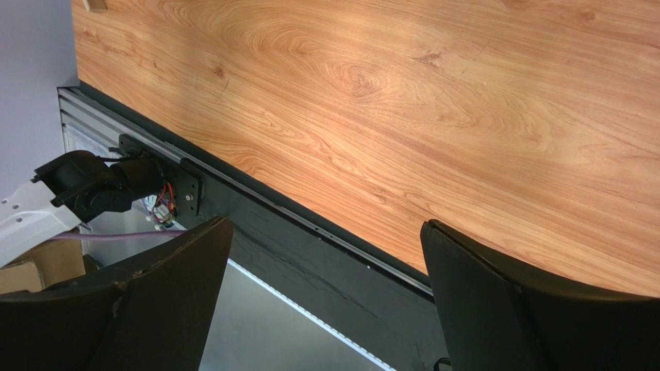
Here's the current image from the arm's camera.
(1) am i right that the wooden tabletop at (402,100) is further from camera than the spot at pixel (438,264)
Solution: yes
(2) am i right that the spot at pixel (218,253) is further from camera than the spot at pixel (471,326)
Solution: yes
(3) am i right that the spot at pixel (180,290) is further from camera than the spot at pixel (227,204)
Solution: no
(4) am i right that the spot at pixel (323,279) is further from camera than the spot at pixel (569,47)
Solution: yes
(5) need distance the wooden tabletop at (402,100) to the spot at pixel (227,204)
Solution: 0.298 m
